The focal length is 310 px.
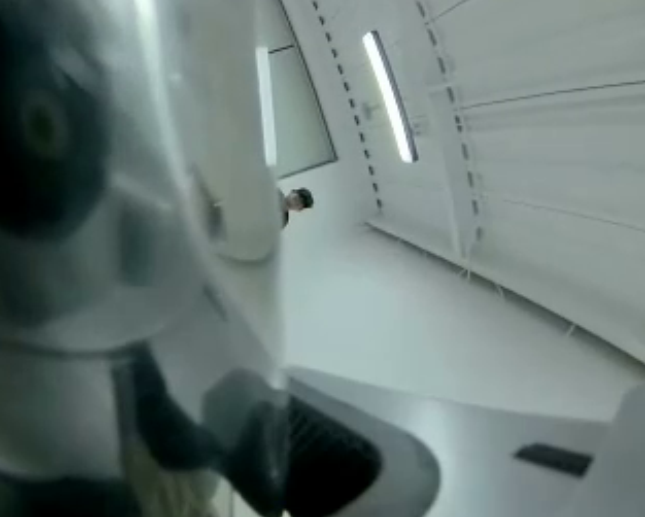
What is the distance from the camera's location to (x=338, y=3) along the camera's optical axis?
306.3 centimetres

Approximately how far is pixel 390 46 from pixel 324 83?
1.390 m

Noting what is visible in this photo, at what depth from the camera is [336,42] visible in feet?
11.791

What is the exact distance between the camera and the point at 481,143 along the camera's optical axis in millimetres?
2410

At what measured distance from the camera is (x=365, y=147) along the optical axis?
423.9cm

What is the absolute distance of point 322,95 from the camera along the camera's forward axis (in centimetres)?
399.7

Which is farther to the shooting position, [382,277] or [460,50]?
[382,277]

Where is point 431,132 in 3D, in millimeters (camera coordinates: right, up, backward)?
(1070, 1123, -2910)

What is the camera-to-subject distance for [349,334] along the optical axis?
2548 mm

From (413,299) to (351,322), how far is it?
1.848 feet

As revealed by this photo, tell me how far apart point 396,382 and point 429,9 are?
267.0cm

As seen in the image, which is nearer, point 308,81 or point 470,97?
point 470,97

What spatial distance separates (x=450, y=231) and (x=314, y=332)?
5.663 feet

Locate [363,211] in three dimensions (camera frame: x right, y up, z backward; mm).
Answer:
(600, 665, -4634)

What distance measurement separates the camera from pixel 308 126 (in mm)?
4221

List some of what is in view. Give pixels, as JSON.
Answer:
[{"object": "shiny tube", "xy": [29, 108]}]

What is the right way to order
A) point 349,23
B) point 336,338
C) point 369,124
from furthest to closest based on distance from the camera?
point 369,124
point 349,23
point 336,338

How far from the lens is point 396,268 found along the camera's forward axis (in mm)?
3357
